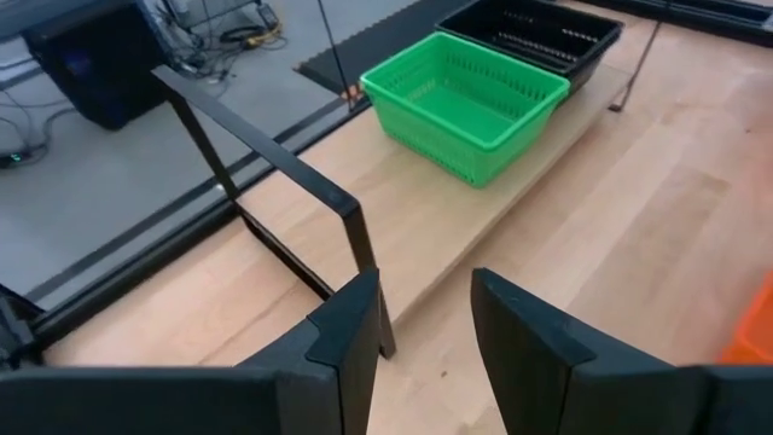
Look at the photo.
Tapping the black frame bar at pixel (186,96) on its left edge sends it which way, toward the centre or away from the centre of the image?
=> toward the centre
If one arm comes in from the left edge of the photo and another from the right, which arm is farther from the orange basket at pixel (750,349), right or left?
=> left
To slide the black basket at pixel (559,38) toward the centre of the photo, which side of it should you push on, left or right?
=> right
